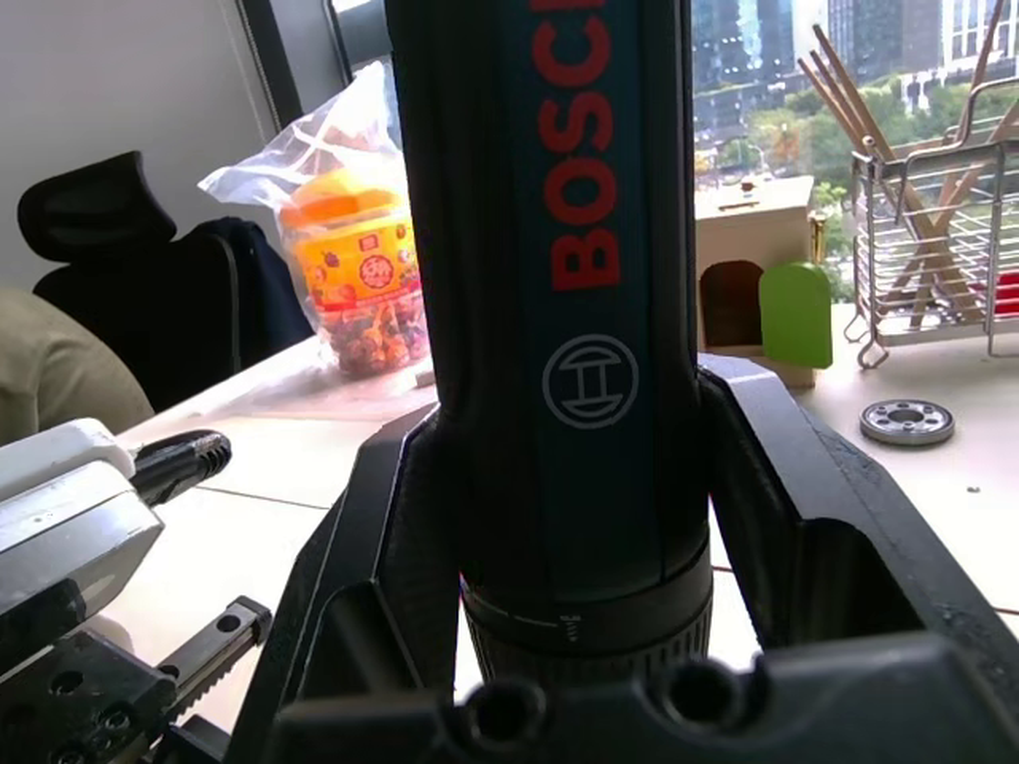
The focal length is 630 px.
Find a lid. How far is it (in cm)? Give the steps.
Pixel: (338, 194)
Edges: (336, 171), (344, 217)
Size in the image = √((344 - 336)² + (217 - 171)²) = 47 px
Real size ≈ 4.5 cm
Depth = focal length × real size / size in the image = 630 × 4.5 / 47 = 60.3 cm
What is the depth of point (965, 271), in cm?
37.3
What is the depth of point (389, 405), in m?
0.548
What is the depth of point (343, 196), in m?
0.589
